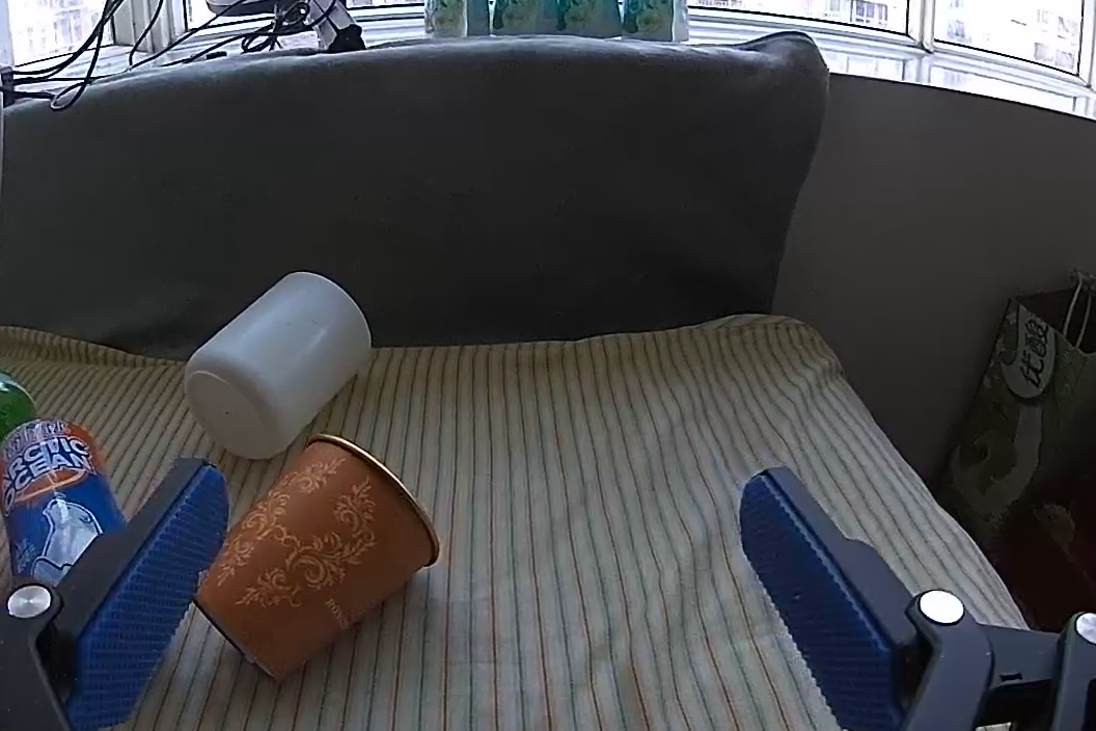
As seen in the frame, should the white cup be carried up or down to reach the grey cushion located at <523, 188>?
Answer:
Up.
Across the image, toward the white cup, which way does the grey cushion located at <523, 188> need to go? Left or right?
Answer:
Left.
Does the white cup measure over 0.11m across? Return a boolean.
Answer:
False
